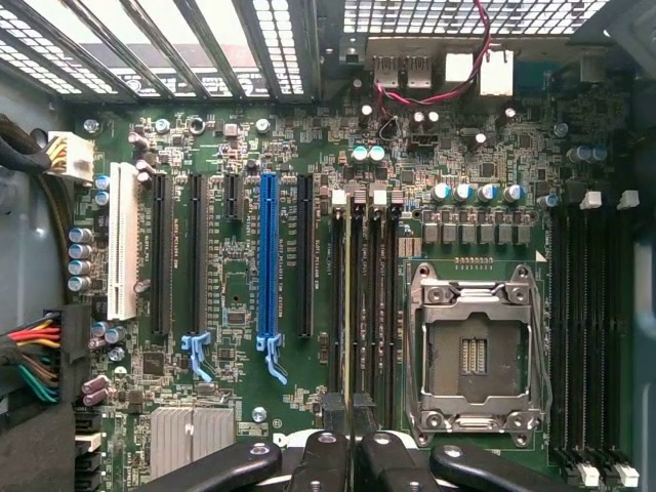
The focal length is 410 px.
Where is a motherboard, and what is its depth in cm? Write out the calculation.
Position in the image: (279, 258)
Edge pixels: (75, 293), (630, 280)
Span in pixels = sqrt((630 - 75)**2 + (293 - 280)**2) = 555 px
Actual span ~ 31.9 cm
Distance = focal length * actual span / span in pixels = 410 * 31.9 / 555 = 23.6 cm
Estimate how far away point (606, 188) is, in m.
0.23
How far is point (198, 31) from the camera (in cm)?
15.8
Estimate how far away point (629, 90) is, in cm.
23.1
